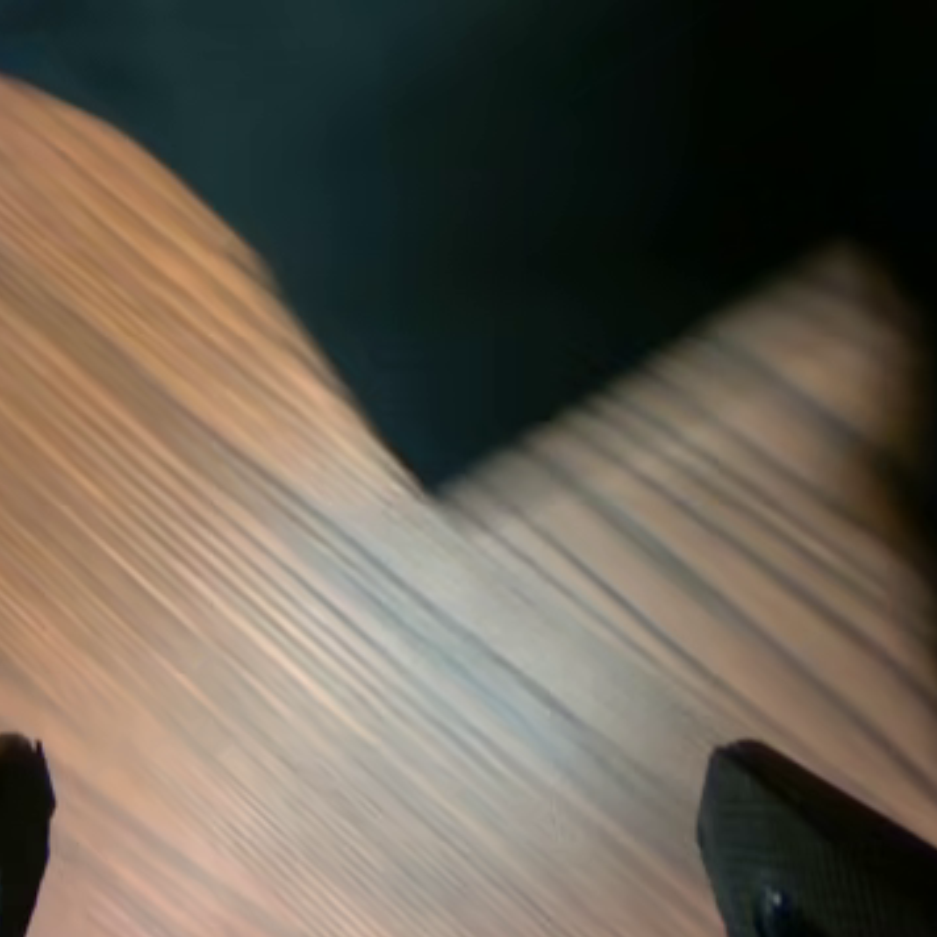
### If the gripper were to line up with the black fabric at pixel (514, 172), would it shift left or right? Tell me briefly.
Pretty sure it's right.

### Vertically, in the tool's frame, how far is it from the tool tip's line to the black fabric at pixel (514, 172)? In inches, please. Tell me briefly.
That's 2 inches up, gripper frame.

